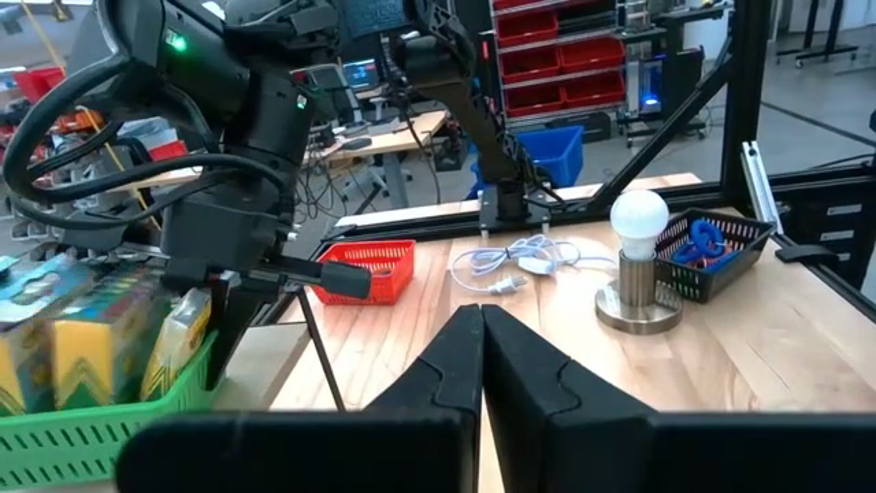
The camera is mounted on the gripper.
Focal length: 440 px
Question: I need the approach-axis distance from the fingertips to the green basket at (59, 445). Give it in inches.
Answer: 3.5

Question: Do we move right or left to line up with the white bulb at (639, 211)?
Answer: right

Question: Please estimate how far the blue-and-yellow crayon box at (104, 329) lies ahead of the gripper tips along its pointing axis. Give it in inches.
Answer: 4.1

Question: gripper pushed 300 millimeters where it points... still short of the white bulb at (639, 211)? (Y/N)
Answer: Y

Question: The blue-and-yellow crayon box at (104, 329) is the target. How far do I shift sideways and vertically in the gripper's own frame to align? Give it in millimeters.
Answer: left: 185 and down: 61

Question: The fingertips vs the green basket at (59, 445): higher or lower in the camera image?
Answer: higher

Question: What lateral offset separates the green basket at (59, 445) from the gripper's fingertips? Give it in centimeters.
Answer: left: 21.7

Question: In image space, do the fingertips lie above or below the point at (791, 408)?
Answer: above

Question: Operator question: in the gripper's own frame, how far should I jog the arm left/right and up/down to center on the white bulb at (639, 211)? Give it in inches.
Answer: right: 7.9 and down: 2.6

